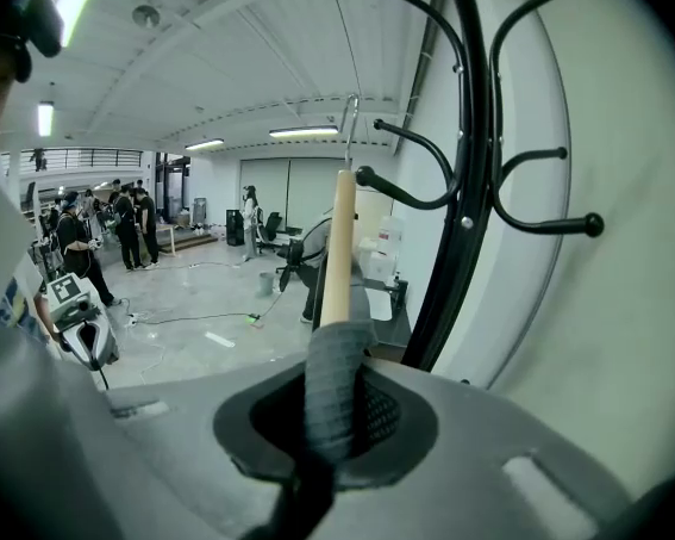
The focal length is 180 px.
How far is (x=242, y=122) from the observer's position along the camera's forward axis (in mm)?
2308

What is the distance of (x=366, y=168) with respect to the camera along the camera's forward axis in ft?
0.56

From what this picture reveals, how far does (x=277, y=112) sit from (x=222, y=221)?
4243mm

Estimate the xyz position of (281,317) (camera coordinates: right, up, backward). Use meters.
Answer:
(-0.677, -0.585, -2.103)

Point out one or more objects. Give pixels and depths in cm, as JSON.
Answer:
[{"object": "coat rack", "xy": [462, 194], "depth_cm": 15.9}]

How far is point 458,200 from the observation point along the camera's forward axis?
16.5 cm

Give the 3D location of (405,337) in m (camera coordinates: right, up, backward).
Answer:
(0.354, -0.357, -0.888)

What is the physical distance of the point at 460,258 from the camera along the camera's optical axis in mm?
179

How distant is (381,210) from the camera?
3856mm

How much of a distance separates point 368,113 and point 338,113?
1.422 feet

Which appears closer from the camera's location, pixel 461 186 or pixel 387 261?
pixel 461 186

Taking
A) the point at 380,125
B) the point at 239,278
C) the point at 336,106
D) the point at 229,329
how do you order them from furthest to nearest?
1. the point at 239,278
2. the point at 336,106
3. the point at 229,329
4. the point at 380,125

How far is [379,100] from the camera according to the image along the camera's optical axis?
1.86 meters

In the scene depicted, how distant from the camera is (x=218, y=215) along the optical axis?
16.811 feet

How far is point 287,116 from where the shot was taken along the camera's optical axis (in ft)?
7.14

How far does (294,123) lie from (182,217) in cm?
543.8

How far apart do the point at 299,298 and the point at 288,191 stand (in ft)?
11.10

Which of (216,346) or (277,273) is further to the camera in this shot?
(277,273)
